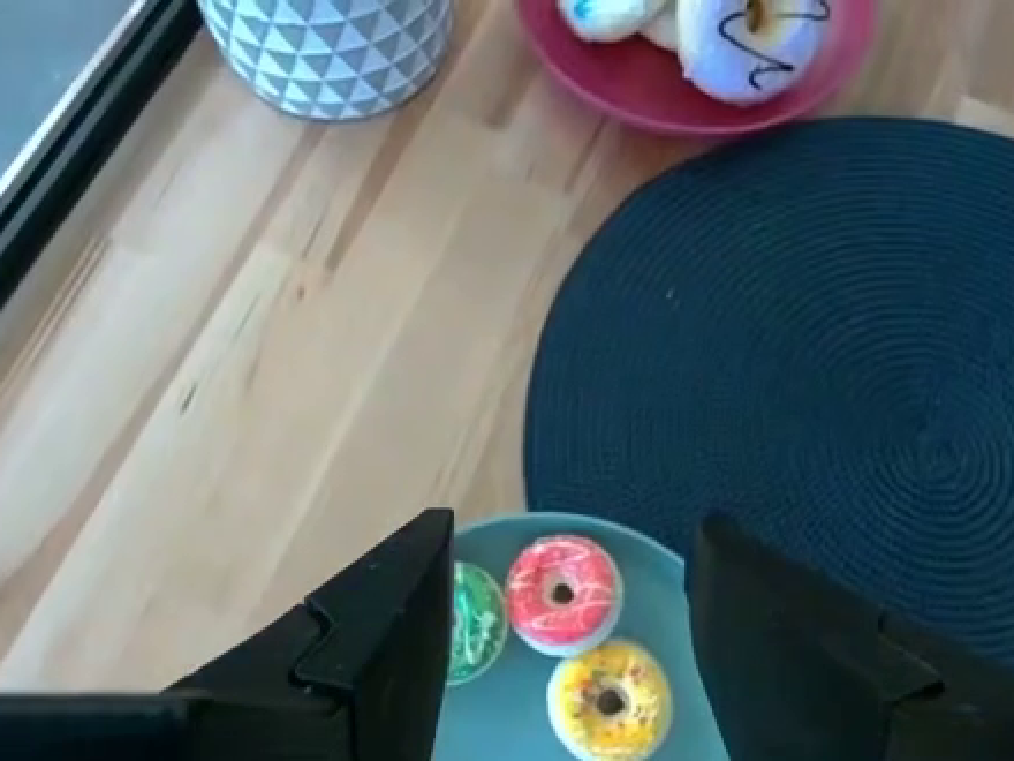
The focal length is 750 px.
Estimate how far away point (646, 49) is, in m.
0.432
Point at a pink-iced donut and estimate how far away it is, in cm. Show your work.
Pixel: (563, 584)
Edges: (563, 536), (563, 656)
Apparent span = 656 − 536 = 120 px
Physical span ≈ 4.9 cm
Distance = focal length × physical span / apparent span = 750 × 4.9 / 120 = 30.6 cm
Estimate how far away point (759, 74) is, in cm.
39.8
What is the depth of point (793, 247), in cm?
40.0
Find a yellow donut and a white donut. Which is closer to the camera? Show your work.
Yellow donut: at (609, 695), depth ≈ 31.1 cm
White donut: at (747, 65), depth ≈ 39.5 cm
Depths: 31.1 < 39.5
Closer: yellow donut
